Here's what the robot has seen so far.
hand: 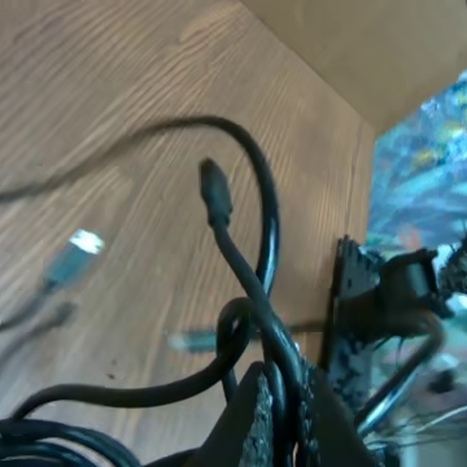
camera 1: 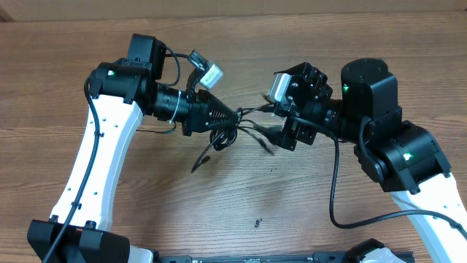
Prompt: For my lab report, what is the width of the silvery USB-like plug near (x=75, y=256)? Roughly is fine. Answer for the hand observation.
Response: That'd be about 3cm.

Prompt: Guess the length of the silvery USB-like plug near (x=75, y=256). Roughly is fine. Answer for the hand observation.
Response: 6cm end to end.

